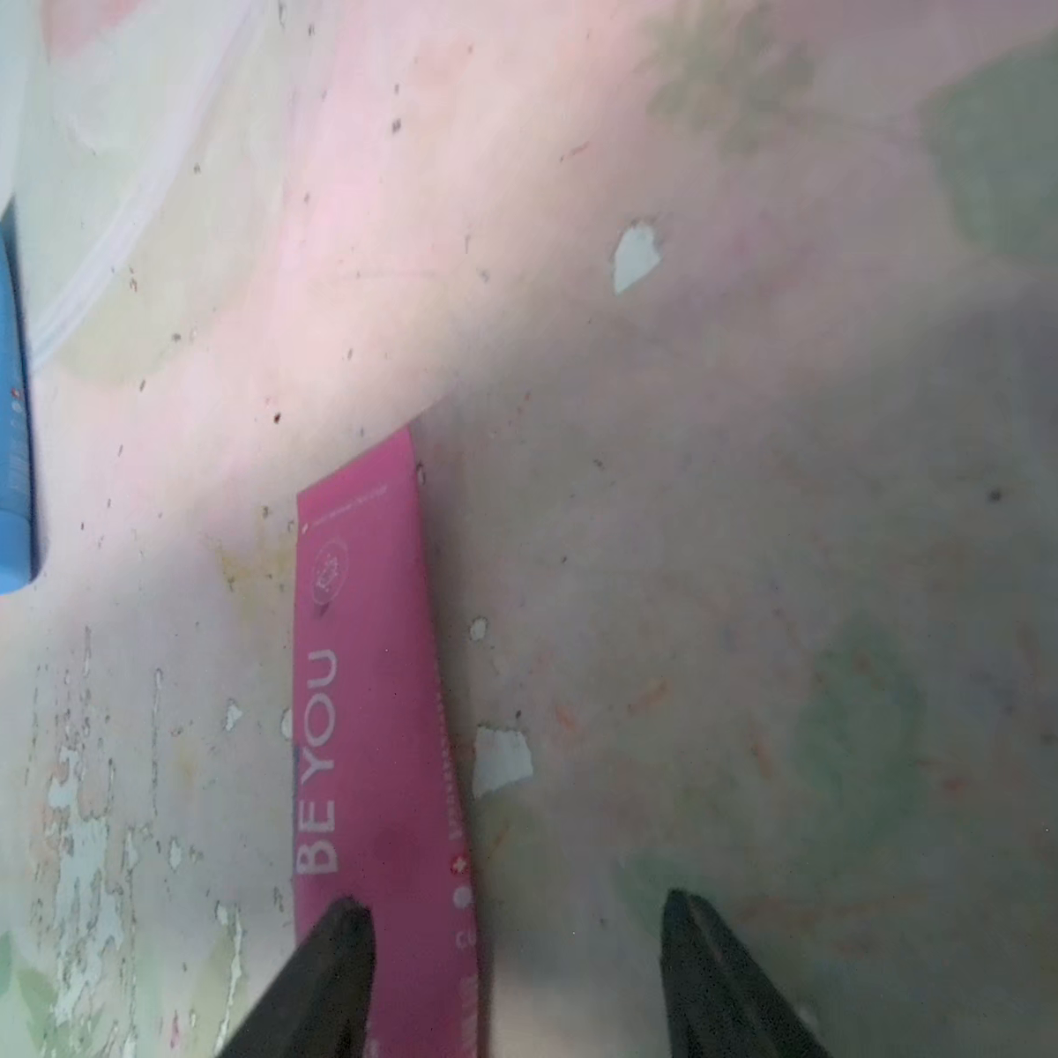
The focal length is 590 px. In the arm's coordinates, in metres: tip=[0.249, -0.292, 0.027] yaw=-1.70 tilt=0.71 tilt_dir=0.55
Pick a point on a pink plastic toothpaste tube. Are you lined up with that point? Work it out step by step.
Pink plastic toothpaste tube: at (370, 729)
Where the gripper would land if lowered vertically: (561, 856)
Offset right in the picture ~ -0.032 m
Offset up in the picture ~ 0.022 m
Picture right, in the arm's axes = (cos(yaw), sin(yaw)) = (cos(-1.70), sin(-1.70)) = (-0.129, -0.992)
Picture up, in the arm's axes = (-sin(yaw), cos(yaw)) = (0.992, -0.129)
Move = offset right * picture right + offset up * picture up = -0.032 * (-0.129, -0.992) + 0.022 * (0.992, -0.129) = (0.026, 0.029) m
New position = tip + move = (0.249, -0.292) + (0.026, 0.029) = (0.275, -0.263) m
Length of the move = sqrt(0.026**2 + 0.029**2) = 0.039 m
Lined up (within 0.02 m)? 0.039 >= 0.02, so no
